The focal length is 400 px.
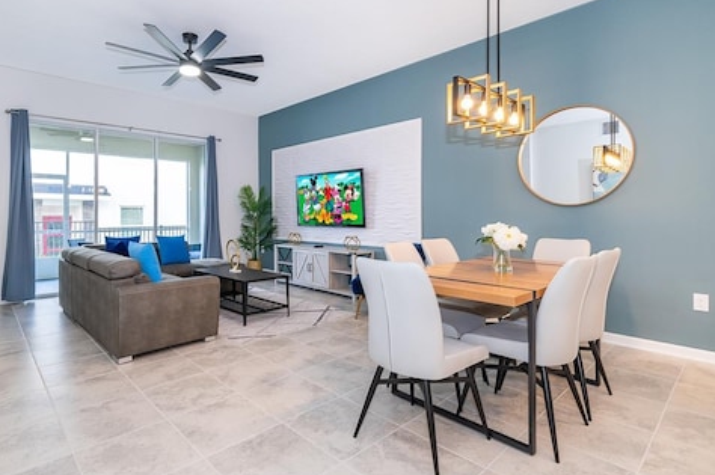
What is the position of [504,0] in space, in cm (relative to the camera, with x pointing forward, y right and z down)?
(345, 123, -204)

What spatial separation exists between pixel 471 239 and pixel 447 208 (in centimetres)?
43

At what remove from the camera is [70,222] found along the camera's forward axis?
17.7ft

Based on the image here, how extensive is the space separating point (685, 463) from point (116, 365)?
3342 millimetres

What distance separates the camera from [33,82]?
4.50 meters

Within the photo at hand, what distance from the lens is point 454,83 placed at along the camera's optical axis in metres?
2.48

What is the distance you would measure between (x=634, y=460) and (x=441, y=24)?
11.8 feet

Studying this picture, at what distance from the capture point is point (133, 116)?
5405mm

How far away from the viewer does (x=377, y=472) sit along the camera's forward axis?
1.83 metres

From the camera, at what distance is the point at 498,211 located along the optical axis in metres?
4.25

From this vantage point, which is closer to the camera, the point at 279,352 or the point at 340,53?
the point at 279,352

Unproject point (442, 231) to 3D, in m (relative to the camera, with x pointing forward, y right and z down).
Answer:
(4.69, 0.94, -0.09)

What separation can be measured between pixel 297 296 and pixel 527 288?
3741 millimetres

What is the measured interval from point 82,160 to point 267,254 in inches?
126

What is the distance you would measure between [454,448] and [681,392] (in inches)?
66.2

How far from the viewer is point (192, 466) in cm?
178

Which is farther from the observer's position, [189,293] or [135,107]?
[135,107]

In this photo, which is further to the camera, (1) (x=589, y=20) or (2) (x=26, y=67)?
(2) (x=26, y=67)

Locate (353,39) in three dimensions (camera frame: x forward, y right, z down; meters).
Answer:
(4.08, -0.06, -2.09)

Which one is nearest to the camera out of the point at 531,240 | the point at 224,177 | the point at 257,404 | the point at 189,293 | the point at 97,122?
the point at 257,404

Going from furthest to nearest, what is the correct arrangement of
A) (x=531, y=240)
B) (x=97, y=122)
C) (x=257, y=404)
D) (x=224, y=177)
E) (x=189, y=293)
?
(x=224, y=177) > (x=97, y=122) > (x=531, y=240) > (x=189, y=293) > (x=257, y=404)

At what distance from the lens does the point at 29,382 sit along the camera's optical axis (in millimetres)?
2475

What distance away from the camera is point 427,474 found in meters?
1.85
